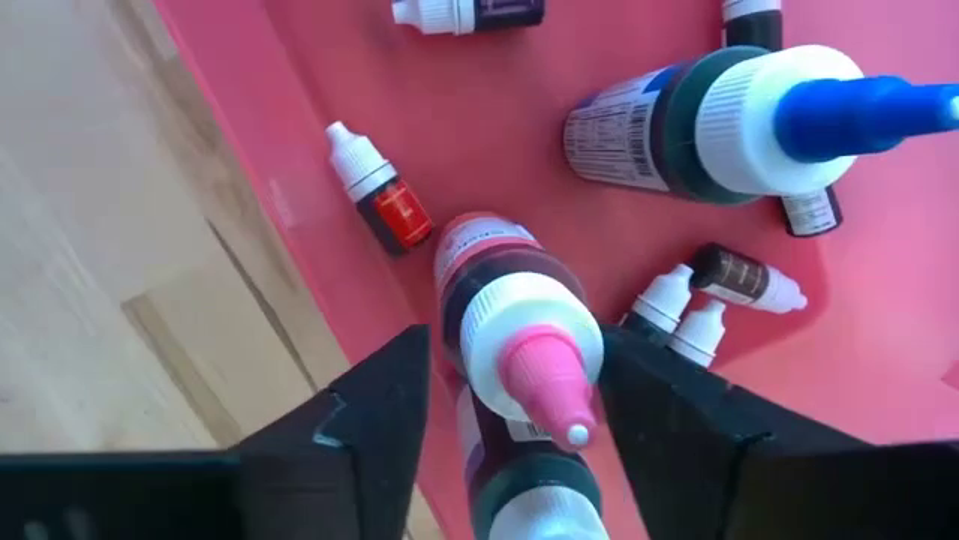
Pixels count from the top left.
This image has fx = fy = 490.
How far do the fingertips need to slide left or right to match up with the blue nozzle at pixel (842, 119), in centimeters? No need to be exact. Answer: 5 centimeters to the right
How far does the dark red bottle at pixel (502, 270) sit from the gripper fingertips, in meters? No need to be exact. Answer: about 0.02 meters
